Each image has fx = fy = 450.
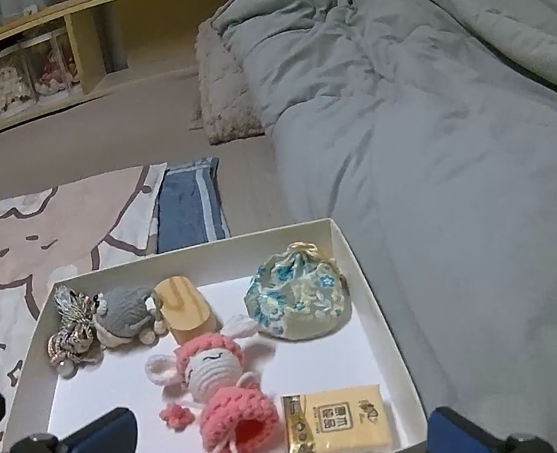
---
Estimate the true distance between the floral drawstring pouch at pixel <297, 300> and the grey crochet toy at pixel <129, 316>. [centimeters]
Around 15.7cm.
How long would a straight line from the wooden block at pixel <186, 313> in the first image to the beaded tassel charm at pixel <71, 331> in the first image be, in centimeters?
Around 11.9cm.
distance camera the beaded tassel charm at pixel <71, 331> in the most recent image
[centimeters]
Around 40.1cm.
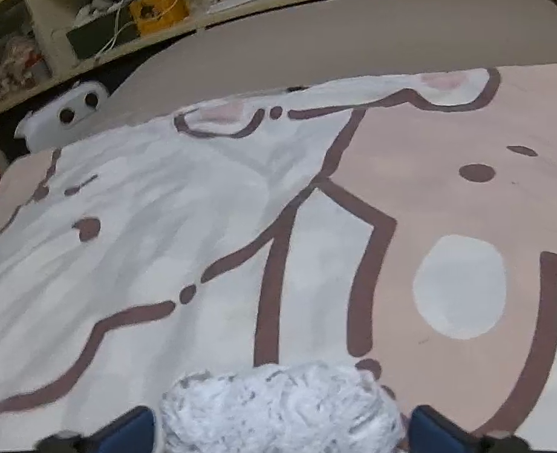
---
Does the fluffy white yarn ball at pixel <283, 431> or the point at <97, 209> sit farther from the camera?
The point at <97, 209>.
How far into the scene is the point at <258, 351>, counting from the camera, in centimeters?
Around 19.3cm.
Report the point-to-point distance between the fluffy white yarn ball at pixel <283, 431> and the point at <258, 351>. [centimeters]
Around 7.2cm.
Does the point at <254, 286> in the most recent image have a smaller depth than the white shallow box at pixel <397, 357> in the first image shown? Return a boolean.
True
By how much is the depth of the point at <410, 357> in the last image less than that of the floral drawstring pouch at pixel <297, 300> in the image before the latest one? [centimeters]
22.3cm.
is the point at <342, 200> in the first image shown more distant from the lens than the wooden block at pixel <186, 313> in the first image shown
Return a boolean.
True
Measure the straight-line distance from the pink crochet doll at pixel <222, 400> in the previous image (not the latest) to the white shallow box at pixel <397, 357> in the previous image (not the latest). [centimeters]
Around 12.8cm.
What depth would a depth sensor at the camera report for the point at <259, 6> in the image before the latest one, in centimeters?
Around 79.0cm.
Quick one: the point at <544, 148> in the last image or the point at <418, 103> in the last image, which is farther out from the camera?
The point at <418, 103> in the last image.
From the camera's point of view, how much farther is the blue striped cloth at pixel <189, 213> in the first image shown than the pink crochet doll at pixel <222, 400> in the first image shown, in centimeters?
Around 31.2cm.
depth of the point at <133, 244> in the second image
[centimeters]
Around 28.8cm.
